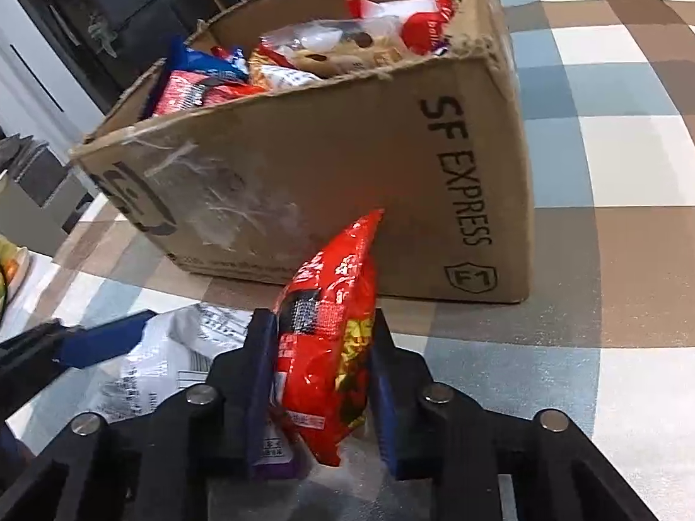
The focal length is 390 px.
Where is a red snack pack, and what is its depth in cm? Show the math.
Location: (324, 310)
Edge pixels: (279, 331), (370, 338)
Span in the image = sqrt((370 - 279)**2 + (338 - 331)**2) = 91 px
Real span ~ 2.6 cm
Distance from the camera = focal length * real span / span in the image = 390 * 2.6 / 91 = 11.1 cm
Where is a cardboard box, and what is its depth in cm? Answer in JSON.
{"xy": [240, 188], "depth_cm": 12.9}
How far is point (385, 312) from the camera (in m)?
0.157
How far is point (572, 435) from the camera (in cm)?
5.9
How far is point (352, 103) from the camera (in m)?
0.084
